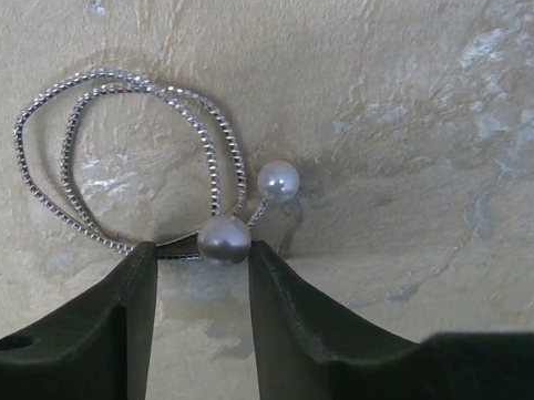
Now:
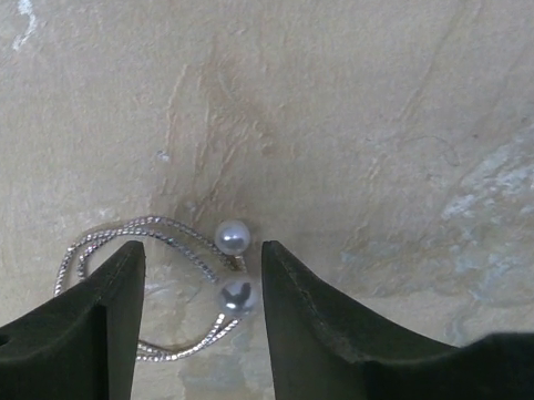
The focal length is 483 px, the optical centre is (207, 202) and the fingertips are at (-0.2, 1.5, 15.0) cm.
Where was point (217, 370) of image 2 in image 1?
[197, 279]
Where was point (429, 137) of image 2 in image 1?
out of view
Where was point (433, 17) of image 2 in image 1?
out of view
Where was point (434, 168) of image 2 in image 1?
out of view
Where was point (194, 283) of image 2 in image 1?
[156, 174]
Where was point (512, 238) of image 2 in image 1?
out of view
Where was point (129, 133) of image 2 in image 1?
out of view
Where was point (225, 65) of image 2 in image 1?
out of view
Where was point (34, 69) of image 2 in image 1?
out of view
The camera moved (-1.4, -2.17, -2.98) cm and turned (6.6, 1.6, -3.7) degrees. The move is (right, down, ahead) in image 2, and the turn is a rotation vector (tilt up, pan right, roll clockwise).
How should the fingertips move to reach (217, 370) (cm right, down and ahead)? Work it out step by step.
Match in image 1: (197, 279)
Lens distortion: small
With the camera's turn undone = (197, 279) rotated by (-6.6, -1.6, 3.7) degrees = (176, 336)
Disparity in x = 176 - 217 = -41 px
Pixels from centre = 176 - 207 = -31 px
Depth = (focal length * move right - pixels from centre * move ahead) / disparity = (483 * (-1.4) - (-31) * (-2.98)) / (-41) = (-676.2 - 92.38) / (-41) = -768.58 / (-41) = 18.7 cm
Right of the camera = (x - centre x) * depth / focal length = (217 - 207) * 18.7 / 483 = 0.4 cm
Down from the camera = (y - centre y) * depth / focal length = (370 - 202) * 18.7 / 483 = 6.5 cm
Offset = (right, down, depth) - fingertips = (0.4, 6.5, 18.7) - (-0.2, 1.5, 15.0) = (0.6, 5.0, 3.7) cm
Between the fingers? no
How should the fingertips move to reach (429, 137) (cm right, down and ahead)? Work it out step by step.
Match in image 1: out of view, so can't triangulate
Depth ≈ 14.6 cm
Right of the camera = (x - centre x) * depth / focal length = (429 - 207) * 14.6 / 483 = 6.7 cm
Down from the camera = (y - centre y) * depth / focal length = (137 - 202) * 14.6 / 483 = -2.0 cm
Offset = (right, down, depth) - fingertips = (6.7, -2.0, 14.6) - (-0.2, 1.5, 15.0) = (6.9, -3.5, -0.4) cm
Between the fingers? no
